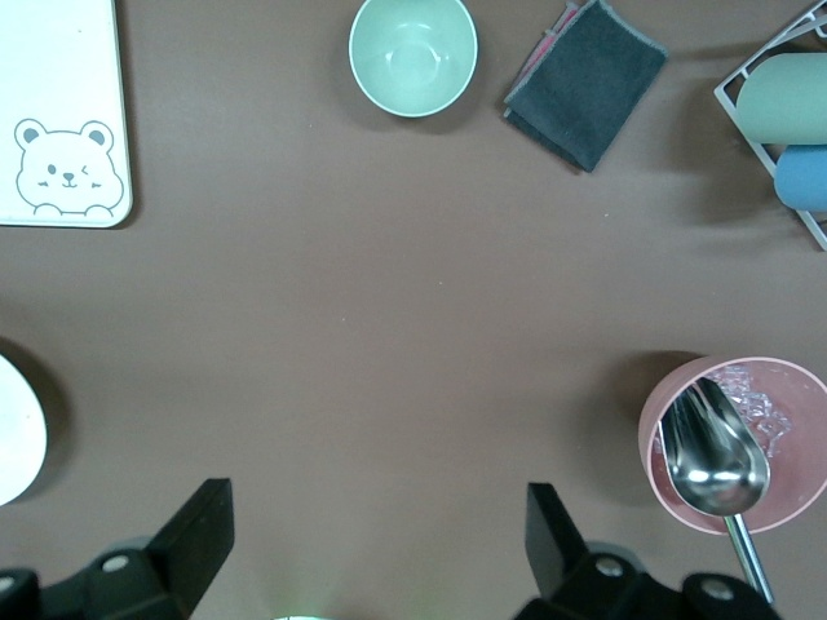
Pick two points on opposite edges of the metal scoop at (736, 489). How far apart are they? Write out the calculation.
Physical span ≈ 7.7 cm
Opposite edges: (702, 512), (767, 470)
Span in the image = √((767 - 702)² + (512 - 470)²) = 77 px
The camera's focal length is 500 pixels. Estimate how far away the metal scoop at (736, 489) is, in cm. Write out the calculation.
Distance from the camera = focal length · physical span / span in the image = 500 · 7.7 / 77 = 50.0 cm
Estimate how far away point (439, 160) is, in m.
0.529
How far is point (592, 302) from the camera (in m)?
0.558
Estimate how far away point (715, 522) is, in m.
0.527
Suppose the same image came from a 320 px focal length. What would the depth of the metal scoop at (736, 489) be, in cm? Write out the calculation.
Distance from the camera = focal length · physical span / span in the image = 320 · 7.7 / 77 = 32.0 cm
